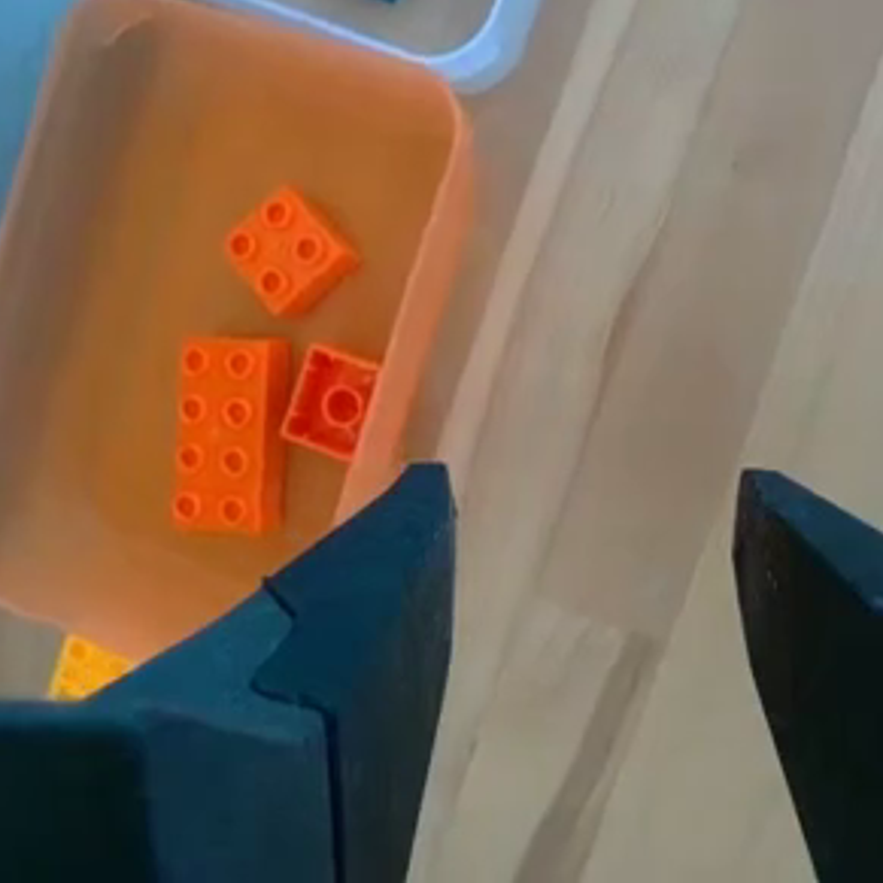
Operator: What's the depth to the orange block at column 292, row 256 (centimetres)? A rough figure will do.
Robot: Depth: 32 centimetres.
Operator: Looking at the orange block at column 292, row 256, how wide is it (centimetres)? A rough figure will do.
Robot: It measures about 3 centimetres.
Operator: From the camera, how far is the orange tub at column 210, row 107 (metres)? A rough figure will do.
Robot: The camera is 0.34 metres from the orange tub at column 210, row 107.
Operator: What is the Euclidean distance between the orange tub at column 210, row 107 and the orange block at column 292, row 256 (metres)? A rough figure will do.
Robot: Roughly 0.07 metres.
